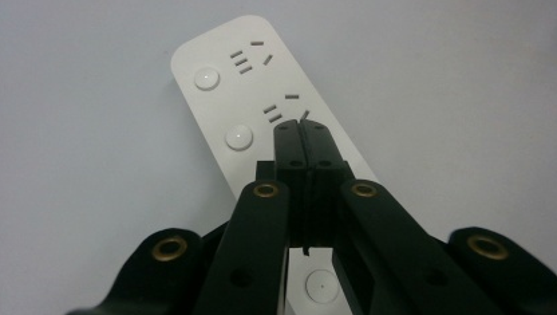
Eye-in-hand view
1. Depth to the spot at (x=510, y=152), please.
6.9 inches
2. If I'm looking through this camera, how far away is the spot at (x=522, y=303)?
1.7 inches
3. Estimate the distance from the camera to the spot at (x=445, y=229).
6.4 inches
4. Distance from camera to the spot at (x=149, y=59): does it exceed 5.1 inches?
yes
5. How far is the spot at (x=453, y=43) from me, looking through this camera?
8.0 inches
6. Give me the direct distance from the spot at (x=453, y=43) to the spot at (x=522, y=303).
8.2 inches
